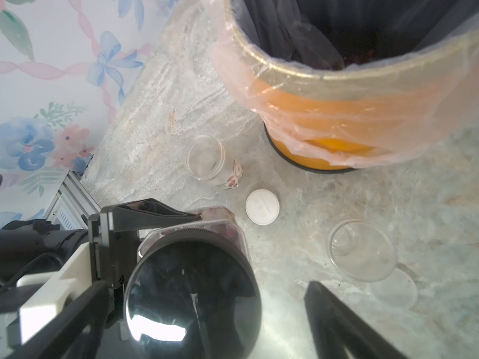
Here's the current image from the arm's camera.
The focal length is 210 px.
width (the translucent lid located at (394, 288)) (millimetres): 51
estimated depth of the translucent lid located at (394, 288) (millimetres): 308
